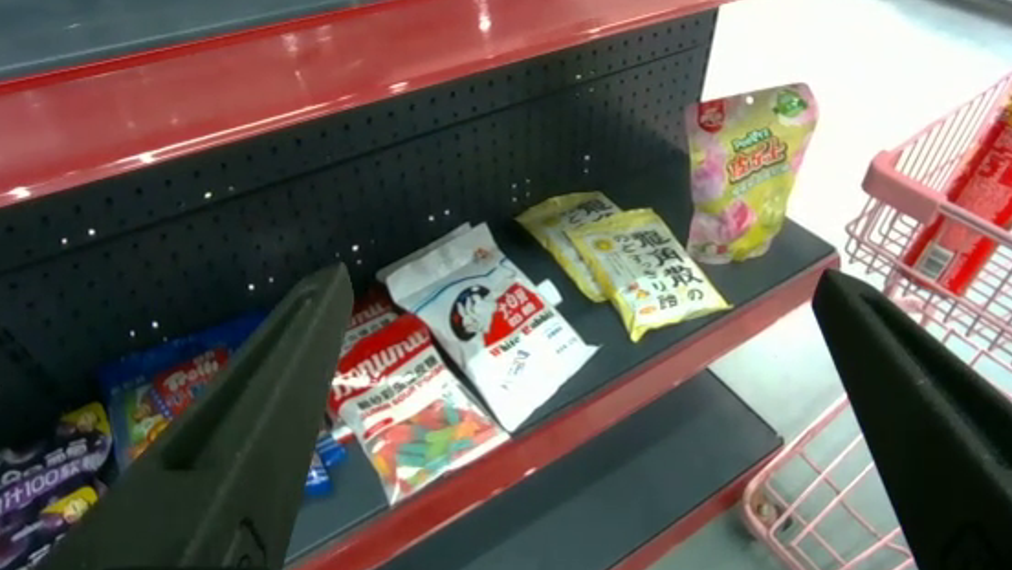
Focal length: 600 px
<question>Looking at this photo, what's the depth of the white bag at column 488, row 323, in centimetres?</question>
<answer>Approximately 63.1 cm.</answer>
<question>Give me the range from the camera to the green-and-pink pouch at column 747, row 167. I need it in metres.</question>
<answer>Approximately 0.689 m.</answer>
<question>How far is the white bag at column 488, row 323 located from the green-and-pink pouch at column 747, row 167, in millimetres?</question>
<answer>Approximately 349 mm.</answer>
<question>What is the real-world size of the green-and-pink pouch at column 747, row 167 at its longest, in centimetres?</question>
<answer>Approximately 19.9 cm.</answer>
